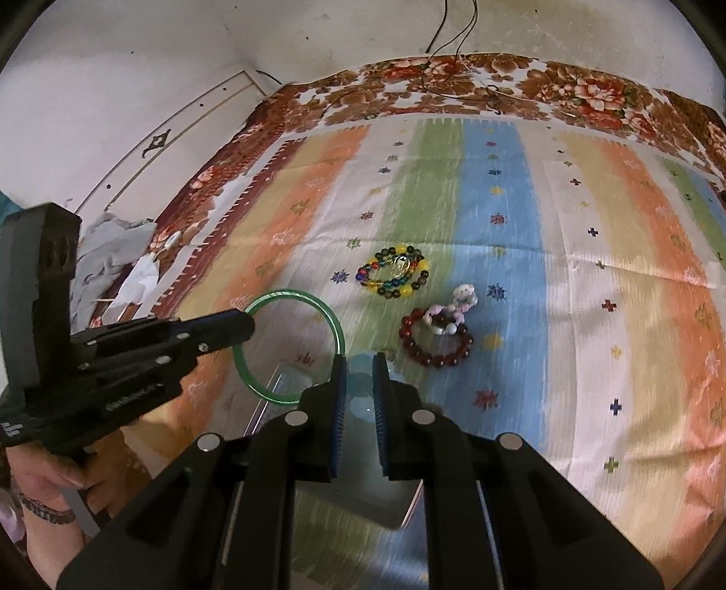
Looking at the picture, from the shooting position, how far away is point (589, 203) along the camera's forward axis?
306mm

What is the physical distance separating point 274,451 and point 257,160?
2.604ft

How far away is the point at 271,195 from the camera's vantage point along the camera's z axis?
1.761 feet

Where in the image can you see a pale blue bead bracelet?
[361,380]

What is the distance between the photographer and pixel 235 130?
92.5cm

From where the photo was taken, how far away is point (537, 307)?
258 mm

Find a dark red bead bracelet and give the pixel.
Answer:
[435,343]

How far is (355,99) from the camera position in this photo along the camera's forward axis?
0.74 meters

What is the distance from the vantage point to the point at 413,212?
38.9 centimetres

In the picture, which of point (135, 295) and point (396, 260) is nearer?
point (396, 260)

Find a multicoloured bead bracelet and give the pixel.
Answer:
(393, 271)

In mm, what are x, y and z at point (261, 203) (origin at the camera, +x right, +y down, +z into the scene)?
(-207, -188, 532)

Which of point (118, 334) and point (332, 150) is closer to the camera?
point (118, 334)

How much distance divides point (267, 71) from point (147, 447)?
142.0 cm

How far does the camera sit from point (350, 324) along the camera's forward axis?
314 millimetres

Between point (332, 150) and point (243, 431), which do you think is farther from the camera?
point (332, 150)

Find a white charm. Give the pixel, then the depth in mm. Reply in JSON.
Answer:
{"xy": [463, 297], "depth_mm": 289}

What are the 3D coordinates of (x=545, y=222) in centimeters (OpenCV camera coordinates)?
(24.3, -9.6, 31.2)

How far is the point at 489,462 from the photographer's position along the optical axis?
6.1cm

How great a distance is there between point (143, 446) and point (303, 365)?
29.9 cm

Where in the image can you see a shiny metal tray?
[361, 495]

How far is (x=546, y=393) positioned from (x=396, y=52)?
1.14 meters
